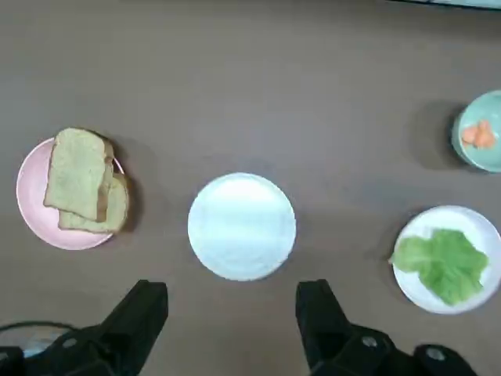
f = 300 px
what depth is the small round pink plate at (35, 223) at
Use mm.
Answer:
approx. 528 millimetres
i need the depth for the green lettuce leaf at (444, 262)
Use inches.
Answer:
approx. 20.3 inches
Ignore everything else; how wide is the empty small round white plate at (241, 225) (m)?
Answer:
approx. 0.188 metres
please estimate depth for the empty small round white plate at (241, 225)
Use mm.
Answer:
approx. 532 millimetres
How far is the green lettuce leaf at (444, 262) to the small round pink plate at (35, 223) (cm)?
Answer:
approx. 71.4 centimetres
